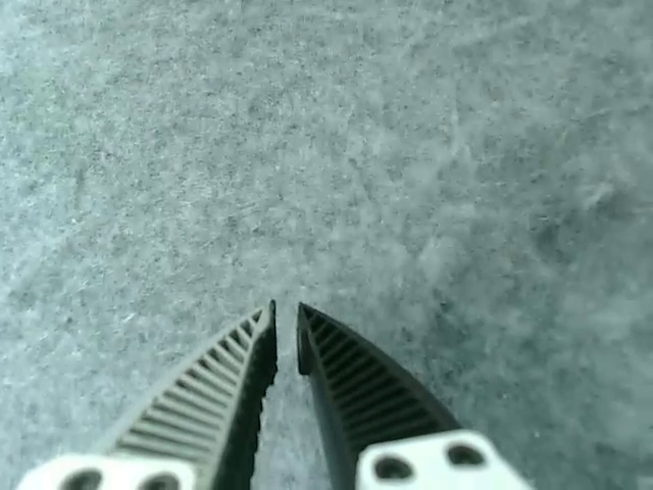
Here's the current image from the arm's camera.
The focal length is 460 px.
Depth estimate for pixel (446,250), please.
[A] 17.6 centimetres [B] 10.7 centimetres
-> [A] 17.6 centimetres
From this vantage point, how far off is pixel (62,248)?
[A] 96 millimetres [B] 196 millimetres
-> [B] 196 millimetres
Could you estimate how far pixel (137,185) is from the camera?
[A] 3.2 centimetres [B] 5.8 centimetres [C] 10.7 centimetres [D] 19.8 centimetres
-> [D] 19.8 centimetres
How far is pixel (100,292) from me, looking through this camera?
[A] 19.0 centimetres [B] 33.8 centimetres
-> [A] 19.0 centimetres
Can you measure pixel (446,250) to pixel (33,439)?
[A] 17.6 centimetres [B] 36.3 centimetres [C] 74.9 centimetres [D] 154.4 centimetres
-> [A] 17.6 centimetres
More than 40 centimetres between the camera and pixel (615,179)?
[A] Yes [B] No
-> [B] No
